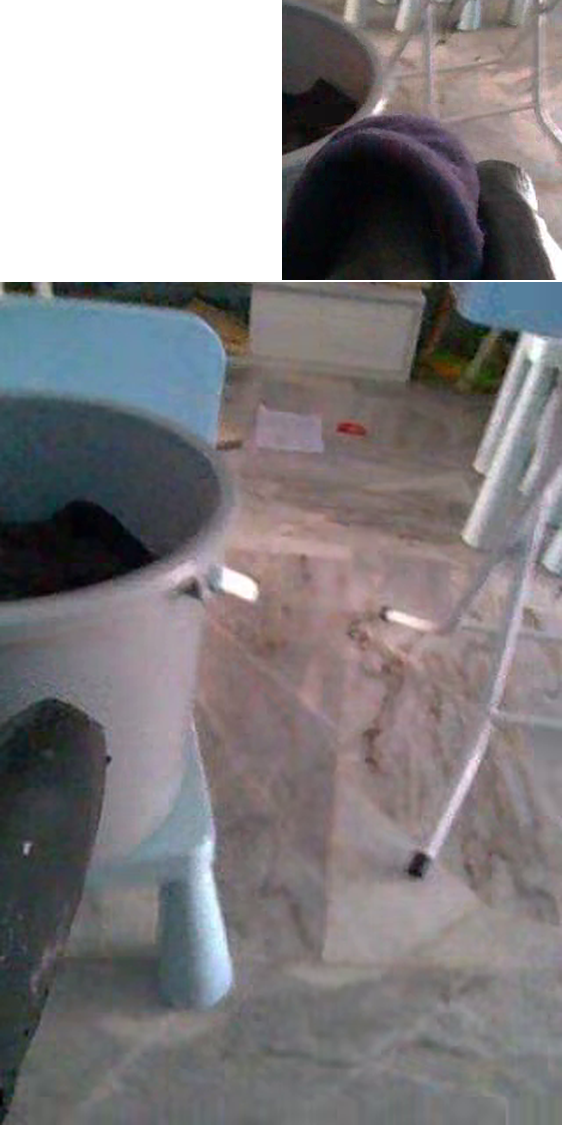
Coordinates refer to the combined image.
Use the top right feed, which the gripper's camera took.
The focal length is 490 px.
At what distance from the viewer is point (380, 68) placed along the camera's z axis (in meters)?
0.527

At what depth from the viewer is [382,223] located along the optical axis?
0.210ft

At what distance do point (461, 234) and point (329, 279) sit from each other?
0.018 meters

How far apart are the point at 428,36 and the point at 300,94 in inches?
24.67

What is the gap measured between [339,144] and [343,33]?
1.781 ft

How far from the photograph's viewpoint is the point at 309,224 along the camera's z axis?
7.1cm

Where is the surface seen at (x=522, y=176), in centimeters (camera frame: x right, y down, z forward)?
(1.7, 0.6, 8.2)

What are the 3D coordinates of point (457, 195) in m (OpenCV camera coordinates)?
(0.005, 0.007, 0.064)

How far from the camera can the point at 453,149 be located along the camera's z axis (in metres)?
0.073

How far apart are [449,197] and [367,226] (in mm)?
12

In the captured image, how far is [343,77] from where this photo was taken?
1.944 ft

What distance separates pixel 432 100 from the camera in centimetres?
124.5

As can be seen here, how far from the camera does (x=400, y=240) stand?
0.061 meters

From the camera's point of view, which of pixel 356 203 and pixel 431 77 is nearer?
pixel 356 203

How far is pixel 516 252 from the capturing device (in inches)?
2.43
